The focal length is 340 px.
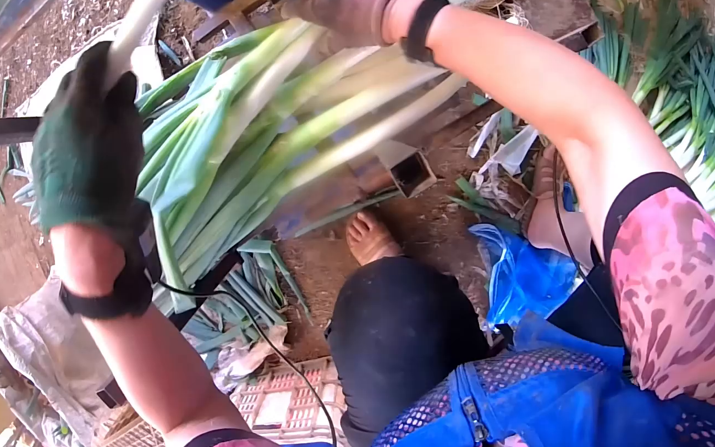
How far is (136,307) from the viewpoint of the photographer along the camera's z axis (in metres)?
0.191

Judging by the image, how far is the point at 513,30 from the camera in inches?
8.49

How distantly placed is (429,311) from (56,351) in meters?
0.860

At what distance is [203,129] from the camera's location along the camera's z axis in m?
0.341

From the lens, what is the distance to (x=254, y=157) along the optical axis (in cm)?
41.3

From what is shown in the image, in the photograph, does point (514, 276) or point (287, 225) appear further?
point (514, 276)

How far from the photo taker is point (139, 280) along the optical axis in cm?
19.9

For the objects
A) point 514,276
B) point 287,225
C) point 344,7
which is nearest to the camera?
point 344,7

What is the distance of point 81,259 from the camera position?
15.3 centimetres

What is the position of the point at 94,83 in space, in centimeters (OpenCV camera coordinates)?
(-15.9, -8.3, 14.6)

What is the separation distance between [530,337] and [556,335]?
0.141 feet

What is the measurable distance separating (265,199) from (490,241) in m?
0.521

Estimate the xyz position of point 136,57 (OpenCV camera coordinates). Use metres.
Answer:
(-0.482, -0.360, 0.560)

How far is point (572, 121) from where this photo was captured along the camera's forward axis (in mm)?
211

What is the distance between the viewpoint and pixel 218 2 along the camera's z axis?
0.436m

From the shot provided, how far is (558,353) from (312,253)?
1.937ft

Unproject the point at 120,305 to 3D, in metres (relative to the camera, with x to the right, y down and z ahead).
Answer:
(-0.152, 0.057, 0.176)

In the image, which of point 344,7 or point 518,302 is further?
point 518,302

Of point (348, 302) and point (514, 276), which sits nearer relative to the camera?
point (348, 302)

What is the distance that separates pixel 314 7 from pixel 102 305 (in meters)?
0.328

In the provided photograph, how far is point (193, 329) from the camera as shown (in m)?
0.835

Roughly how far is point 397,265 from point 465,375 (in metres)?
0.124

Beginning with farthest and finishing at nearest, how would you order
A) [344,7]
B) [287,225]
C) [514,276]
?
[514,276] → [287,225] → [344,7]
